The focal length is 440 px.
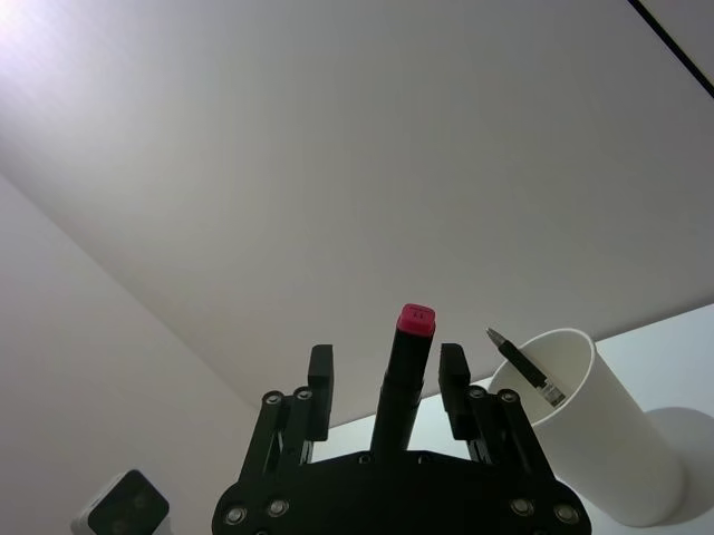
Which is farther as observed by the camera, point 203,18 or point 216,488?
point 216,488

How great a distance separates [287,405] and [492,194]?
33.6 centimetres

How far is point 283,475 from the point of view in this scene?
0.110 m

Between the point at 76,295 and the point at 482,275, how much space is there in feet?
2.668

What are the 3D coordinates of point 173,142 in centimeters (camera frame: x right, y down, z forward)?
(-25.4, -17.2, 59.7)

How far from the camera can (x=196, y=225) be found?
68.5 cm

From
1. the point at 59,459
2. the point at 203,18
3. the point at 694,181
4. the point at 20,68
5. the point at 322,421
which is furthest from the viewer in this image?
the point at 59,459

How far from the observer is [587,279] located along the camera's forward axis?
0.428 m

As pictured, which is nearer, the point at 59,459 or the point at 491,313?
the point at 491,313

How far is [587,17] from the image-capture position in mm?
309

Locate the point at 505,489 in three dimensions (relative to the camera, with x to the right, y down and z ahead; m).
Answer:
(0.035, 0.053, 0.104)

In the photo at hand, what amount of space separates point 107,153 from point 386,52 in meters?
0.514

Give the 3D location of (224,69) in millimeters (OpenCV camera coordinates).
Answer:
(-149, -220, 484)

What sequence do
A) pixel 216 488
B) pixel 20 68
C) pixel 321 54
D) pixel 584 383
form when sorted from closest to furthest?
pixel 584 383 → pixel 321 54 → pixel 20 68 → pixel 216 488

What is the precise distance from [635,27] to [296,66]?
29.3cm

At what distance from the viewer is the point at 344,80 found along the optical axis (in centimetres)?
42.5

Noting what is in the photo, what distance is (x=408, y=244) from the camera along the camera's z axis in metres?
0.508

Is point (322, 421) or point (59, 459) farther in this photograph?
point (59, 459)

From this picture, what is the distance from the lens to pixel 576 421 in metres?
0.254

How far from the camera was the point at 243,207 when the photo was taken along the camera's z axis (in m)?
0.608

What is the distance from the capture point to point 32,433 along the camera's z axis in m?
0.746

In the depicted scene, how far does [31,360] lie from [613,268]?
93.3cm

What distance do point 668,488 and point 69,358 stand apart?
0.928 metres
